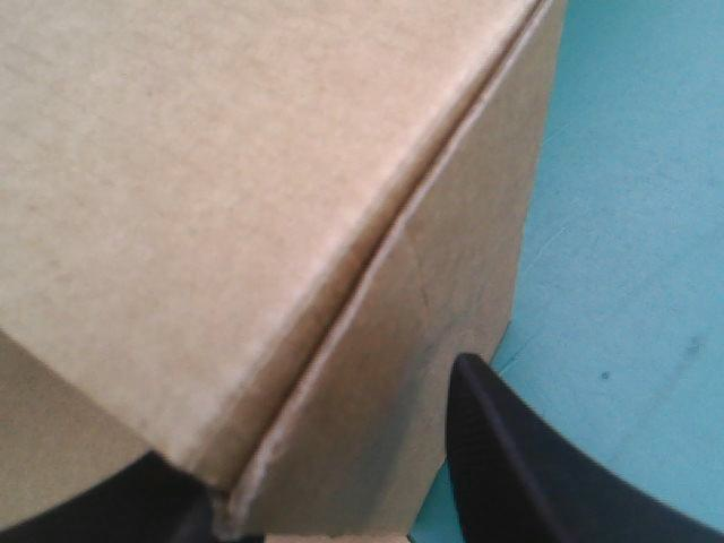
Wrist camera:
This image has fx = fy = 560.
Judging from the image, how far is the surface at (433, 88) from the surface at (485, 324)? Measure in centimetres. about 12.4cm
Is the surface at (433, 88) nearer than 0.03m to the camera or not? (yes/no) no
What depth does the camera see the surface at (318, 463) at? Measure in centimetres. about 8.1cm
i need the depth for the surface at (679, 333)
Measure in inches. about 9.4in
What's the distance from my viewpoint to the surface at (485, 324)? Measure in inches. about 7.2in
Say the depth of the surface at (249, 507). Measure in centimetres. about 6.3cm
